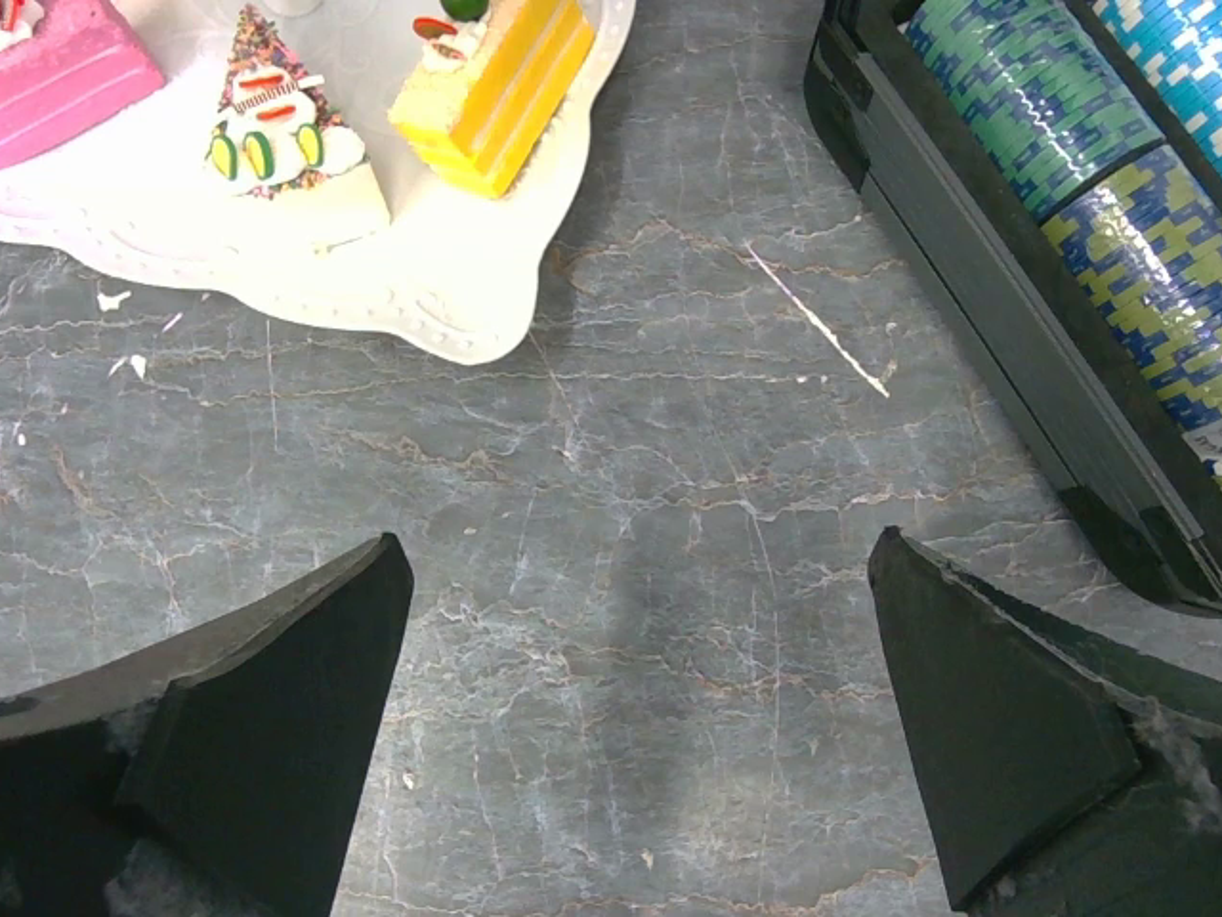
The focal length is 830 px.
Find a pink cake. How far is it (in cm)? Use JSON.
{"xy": [12, 100], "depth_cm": 25.4}
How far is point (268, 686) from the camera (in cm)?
9.5
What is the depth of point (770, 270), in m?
0.273
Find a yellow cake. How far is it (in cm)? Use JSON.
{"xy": [474, 109], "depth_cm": 24.0}
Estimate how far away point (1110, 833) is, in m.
0.074
